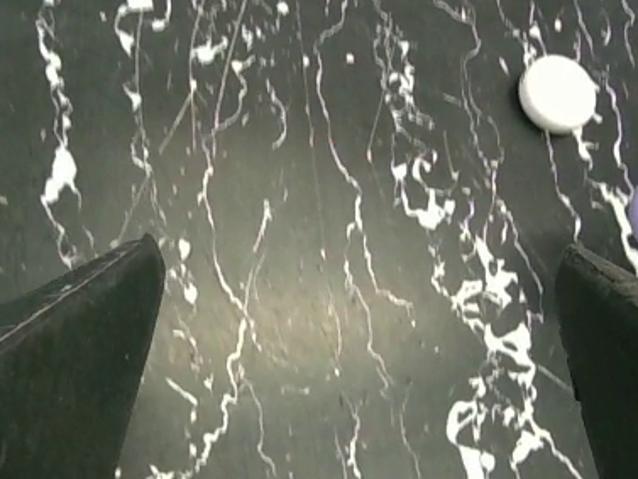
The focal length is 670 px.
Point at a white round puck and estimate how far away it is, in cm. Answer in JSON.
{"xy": [557, 92], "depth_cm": 40.4}
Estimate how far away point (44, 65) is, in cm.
33.3
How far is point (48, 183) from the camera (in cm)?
31.4
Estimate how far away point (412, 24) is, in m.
0.41
